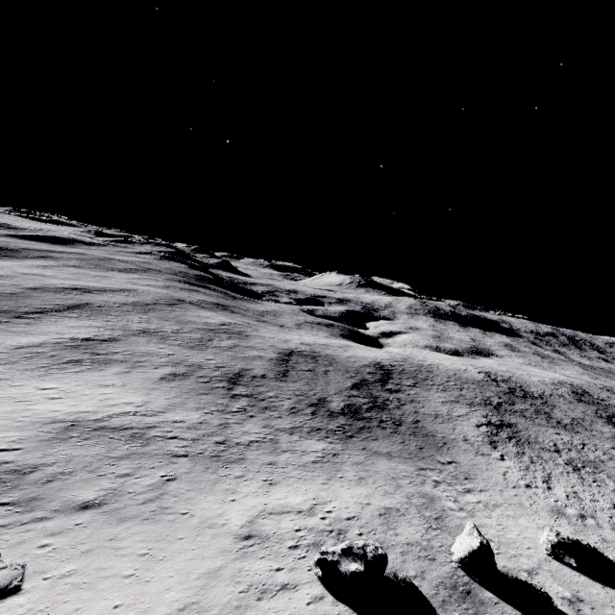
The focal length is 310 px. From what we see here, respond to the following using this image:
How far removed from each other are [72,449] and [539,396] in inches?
3072

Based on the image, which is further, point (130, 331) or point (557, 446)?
point (130, 331)

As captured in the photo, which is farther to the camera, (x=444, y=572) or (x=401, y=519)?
(x=401, y=519)

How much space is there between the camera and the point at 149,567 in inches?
489

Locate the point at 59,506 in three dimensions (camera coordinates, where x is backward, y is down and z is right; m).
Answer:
(-14.90, 9.66, -12.04)

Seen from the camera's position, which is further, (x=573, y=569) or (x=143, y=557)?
(x=573, y=569)

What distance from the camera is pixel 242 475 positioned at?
21.3 metres

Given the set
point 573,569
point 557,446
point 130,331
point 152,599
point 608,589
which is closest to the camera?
point 152,599

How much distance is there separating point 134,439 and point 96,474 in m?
4.47

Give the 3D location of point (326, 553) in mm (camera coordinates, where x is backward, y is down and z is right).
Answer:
(-14227, 11359, 867)

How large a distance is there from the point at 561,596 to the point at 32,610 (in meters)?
24.3

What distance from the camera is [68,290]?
71438mm

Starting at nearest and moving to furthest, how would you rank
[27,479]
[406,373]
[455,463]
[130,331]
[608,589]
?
[27,479]
[608,589]
[455,463]
[130,331]
[406,373]

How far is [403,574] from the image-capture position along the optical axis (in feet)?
50.5

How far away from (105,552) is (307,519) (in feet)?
33.9

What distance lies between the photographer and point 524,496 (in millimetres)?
29578

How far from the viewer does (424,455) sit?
3372 centimetres

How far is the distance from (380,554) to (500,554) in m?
10.9

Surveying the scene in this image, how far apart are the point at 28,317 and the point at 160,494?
51680mm

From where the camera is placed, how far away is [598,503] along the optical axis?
1183 inches

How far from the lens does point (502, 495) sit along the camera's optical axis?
29.0 m

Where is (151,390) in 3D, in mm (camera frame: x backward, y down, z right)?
(-32344, 8743, -16425)

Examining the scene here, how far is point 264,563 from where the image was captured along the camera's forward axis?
1395cm
